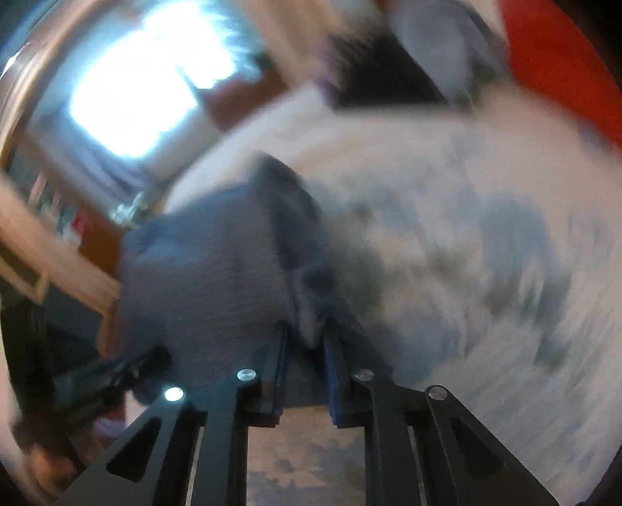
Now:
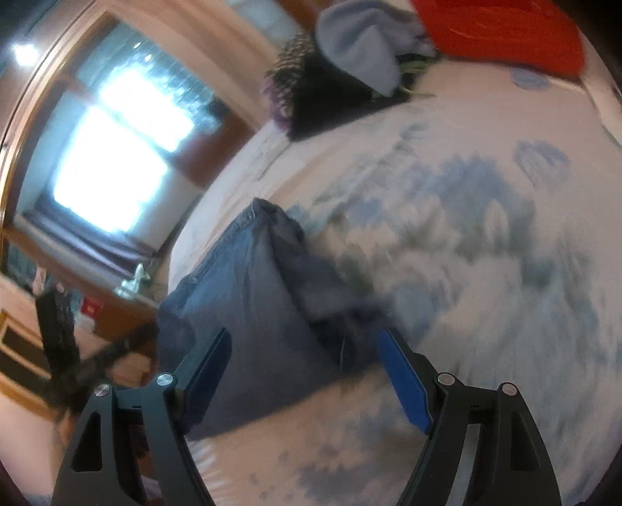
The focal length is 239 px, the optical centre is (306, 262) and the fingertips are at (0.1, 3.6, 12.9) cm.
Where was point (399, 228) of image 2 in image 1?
[430, 248]
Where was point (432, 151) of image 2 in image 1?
[482, 176]
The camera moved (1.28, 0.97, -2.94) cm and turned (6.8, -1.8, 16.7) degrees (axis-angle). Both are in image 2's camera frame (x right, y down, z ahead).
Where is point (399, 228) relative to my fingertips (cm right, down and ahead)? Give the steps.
In image 1: (430, 248)
Lens distortion: too large to triangulate
Depth: about 18.2 cm
Right of the camera: about 7.6 cm
Down from the camera: about -2.7 cm
Offset = (right, down, depth) - fingertips = (7.6, -2.7, 18.2) - (0.1, 3.6, 12.9) = (7.5, -6.3, 5.3) cm
Between the fingers? no
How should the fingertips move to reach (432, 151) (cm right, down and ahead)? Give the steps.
In image 1: (482, 176)
Lens distortion: too large to triangulate
Depth: about 19.8 cm
Right of the camera: about 12.6 cm
Down from the camera: about -11.1 cm
Offset = (right, down, depth) - fingertips = (12.6, -11.1, 19.8) - (0.1, 3.6, 12.9) = (12.5, -14.7, 6.9) cm
Between the fingers? no
